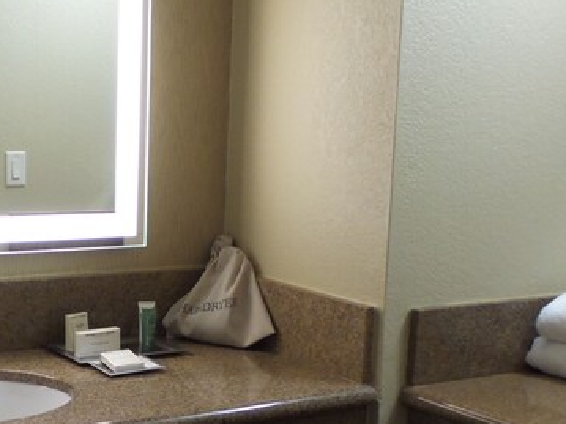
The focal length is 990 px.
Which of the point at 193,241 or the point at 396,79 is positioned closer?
the point at 396,79

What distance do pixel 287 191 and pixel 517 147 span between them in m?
0.45

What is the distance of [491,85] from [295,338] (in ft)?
2.04

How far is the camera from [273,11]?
213 centimetres

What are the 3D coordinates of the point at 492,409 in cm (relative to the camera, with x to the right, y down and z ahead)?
(37, 36, 183)

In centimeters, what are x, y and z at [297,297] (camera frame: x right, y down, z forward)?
(3, 18, 205)

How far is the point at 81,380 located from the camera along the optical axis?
71.3 inches

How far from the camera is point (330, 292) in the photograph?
1984mm

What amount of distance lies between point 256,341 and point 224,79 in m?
0.60

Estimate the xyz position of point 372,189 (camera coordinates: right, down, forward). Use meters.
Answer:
(0.16, -0.04, 1.88)

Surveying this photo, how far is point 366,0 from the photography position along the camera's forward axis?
1.89 meters

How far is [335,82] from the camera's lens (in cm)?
196

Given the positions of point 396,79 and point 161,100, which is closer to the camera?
point 396,79

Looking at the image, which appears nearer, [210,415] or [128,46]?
[210,415]

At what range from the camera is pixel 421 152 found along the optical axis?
1874 millimetres

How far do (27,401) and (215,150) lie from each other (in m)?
0.75

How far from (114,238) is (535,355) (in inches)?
35.7

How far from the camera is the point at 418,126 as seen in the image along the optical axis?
1.86 m

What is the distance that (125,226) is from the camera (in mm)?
2165

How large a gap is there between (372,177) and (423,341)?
1.08 ft

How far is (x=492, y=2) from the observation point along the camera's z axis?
6.43 feet
